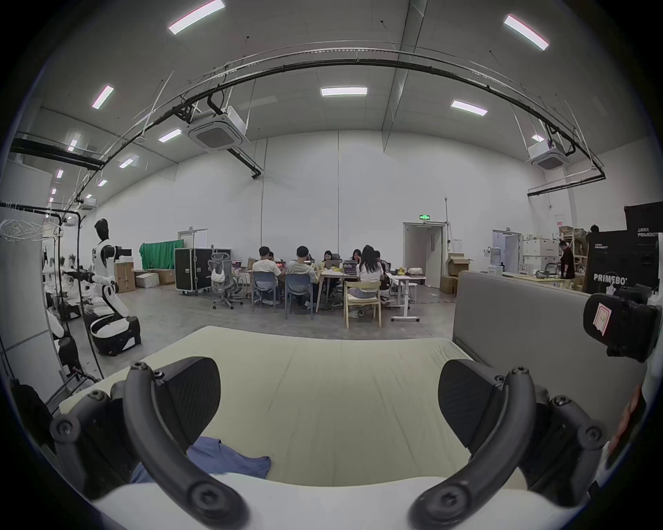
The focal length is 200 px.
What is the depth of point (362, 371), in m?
0.930
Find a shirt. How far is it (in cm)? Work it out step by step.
Position in the image: (293, 267)
Opposite edges: (286, 265), (317, 275)
Size in the image = √((317 - 286)² + (275 - 265)²) = 33 px
Real size ≈ 53.2 cm
Distance = focal length · real size / size in the image = 200 · 53.2 / 33 = 322.4 cm
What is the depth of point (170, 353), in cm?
88.4
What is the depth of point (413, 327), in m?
2.784
